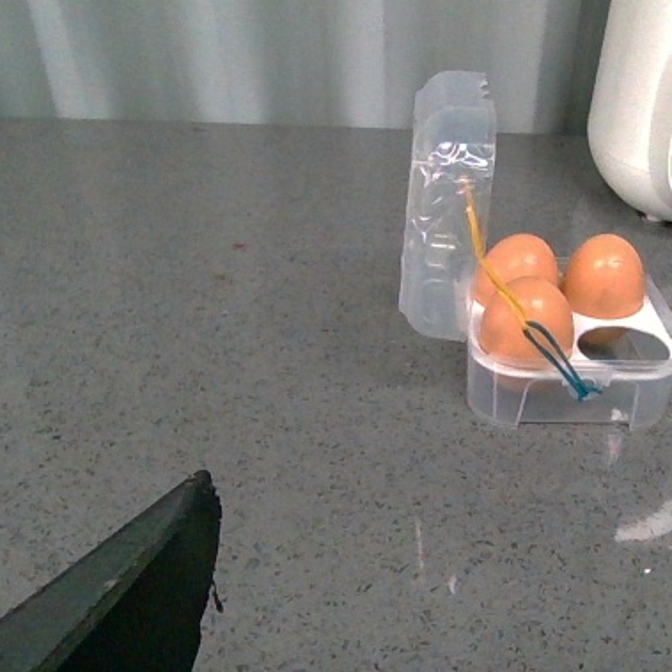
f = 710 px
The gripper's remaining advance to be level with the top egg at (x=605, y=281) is 24 cm.
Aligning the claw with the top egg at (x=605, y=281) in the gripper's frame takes 7 cm right and 7 cm down.
